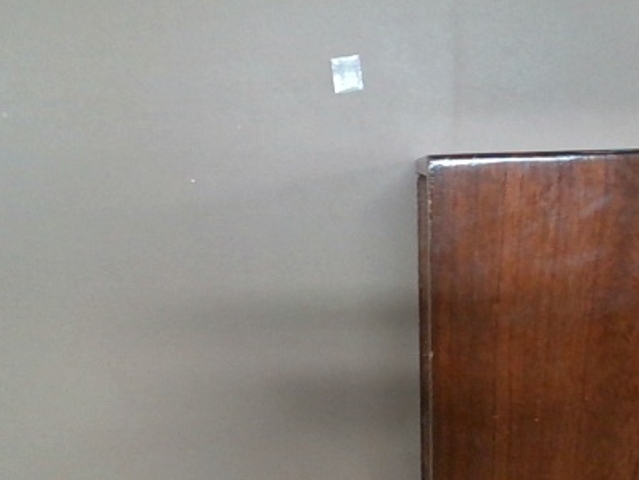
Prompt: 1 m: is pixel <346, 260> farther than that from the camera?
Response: No.

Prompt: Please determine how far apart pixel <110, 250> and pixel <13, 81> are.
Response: The distance is about 0.172 m.

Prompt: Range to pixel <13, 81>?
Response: Approximately 0.578 m.

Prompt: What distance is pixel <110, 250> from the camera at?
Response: 0.585 m from the camera.

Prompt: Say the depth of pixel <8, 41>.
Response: 0.575 m, roughly.

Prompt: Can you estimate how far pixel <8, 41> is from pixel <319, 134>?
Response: About 0.290 m apart.

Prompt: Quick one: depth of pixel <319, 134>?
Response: Depth: 0.554 m.

